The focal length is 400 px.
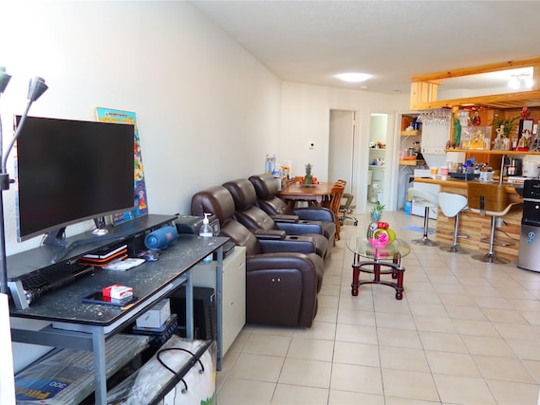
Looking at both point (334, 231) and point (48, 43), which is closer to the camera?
point (48, 43)

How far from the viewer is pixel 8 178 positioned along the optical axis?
1278mm

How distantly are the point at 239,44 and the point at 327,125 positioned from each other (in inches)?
131

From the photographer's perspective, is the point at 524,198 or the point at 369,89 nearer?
the point at 524,198

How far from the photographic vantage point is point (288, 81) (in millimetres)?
7162

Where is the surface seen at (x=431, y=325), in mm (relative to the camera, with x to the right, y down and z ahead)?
(1292, 988, 3145)

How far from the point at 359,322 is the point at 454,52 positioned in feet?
11.1

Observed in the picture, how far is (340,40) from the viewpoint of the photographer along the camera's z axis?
4210 mm

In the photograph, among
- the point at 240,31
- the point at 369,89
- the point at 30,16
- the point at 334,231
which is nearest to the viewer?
the point at 30,16

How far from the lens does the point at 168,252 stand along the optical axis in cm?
217

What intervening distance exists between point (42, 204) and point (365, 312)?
8.67 ft

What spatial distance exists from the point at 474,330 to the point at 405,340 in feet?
2.06

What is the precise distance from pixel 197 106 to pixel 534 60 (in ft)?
13.4

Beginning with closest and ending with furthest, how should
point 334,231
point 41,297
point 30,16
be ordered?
1. point 41,297
2. point 30,16
3. point 334,231

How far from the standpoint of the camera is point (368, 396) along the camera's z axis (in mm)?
2247

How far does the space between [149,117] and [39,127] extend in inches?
47.2

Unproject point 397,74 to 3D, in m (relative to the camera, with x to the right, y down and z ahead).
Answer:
(1.93, -1.94, 5.97)

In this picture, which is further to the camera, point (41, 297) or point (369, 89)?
point (369, 89)

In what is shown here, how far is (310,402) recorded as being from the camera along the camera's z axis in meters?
2.20

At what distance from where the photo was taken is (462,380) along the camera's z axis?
2409mm

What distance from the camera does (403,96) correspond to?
8.09 metres

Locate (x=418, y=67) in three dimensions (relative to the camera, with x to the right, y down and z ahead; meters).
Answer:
(2.06, -1.88, 5.48)

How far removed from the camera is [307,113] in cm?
737
